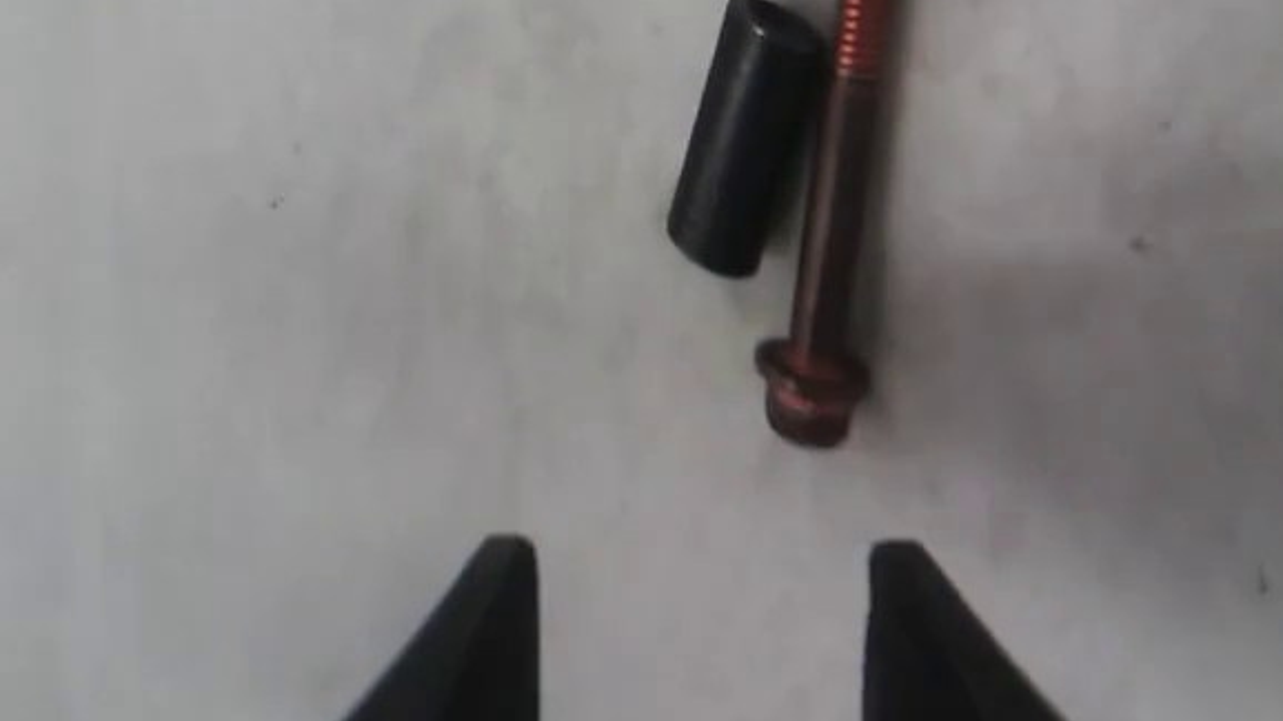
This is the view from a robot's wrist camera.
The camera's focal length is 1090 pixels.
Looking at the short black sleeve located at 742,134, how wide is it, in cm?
1.8 centimeters
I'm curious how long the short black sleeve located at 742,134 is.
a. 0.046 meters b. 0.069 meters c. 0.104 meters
a
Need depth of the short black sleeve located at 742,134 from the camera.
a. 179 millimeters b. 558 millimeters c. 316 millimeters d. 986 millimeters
a
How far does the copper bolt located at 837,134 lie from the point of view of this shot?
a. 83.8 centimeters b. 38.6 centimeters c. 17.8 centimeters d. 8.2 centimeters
c
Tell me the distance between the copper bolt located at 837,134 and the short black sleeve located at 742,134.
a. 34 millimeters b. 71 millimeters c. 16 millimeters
c
